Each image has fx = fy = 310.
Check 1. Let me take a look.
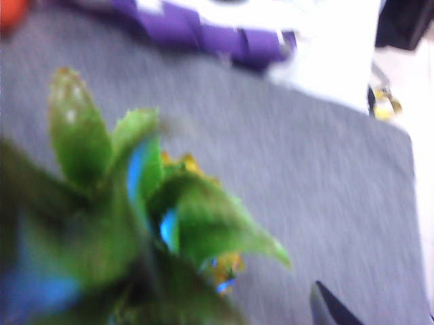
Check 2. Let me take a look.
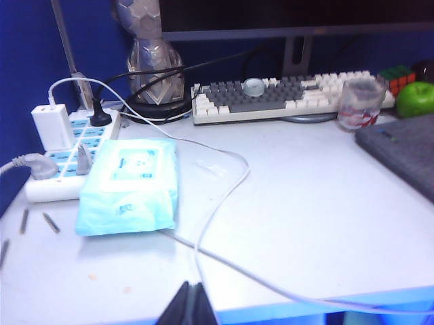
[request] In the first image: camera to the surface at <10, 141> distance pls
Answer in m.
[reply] That's 0.239 m.
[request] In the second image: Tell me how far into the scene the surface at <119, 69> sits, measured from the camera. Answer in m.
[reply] Close to 0.752 m.
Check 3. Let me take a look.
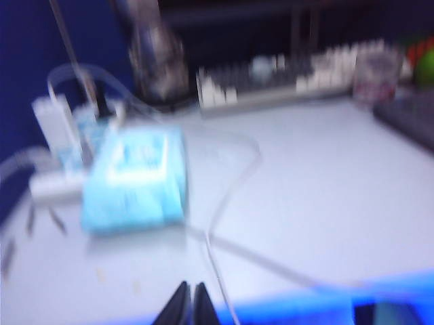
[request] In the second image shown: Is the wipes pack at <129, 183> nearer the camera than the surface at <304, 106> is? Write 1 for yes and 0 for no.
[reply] 1
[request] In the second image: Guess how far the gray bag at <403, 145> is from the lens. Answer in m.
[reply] The camera is 0.530 m from the gray bag at <403, 145>.
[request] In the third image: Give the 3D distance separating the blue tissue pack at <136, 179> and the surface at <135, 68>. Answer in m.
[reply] Around 0.368 m.
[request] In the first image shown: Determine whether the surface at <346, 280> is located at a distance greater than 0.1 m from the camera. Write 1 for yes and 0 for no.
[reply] 1
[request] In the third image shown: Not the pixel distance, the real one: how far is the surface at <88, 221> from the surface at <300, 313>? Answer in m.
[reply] Looks like 0.241 m.
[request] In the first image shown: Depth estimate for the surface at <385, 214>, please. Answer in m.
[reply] About 0.287 m.
